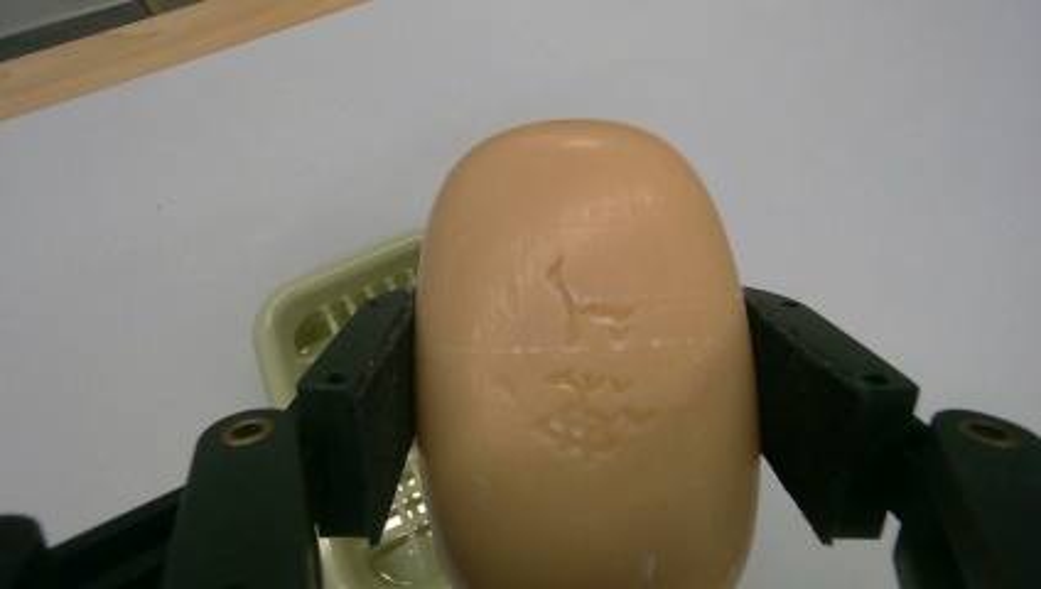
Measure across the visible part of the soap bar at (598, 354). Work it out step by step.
Real size ≈ 5.1 cm
Opposite edges: (416, 354), (750, 354)
Size in pixels = 750 - 416 = 334 px
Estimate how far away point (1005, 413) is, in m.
0.201
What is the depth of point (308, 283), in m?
0.192
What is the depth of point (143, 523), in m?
0.061
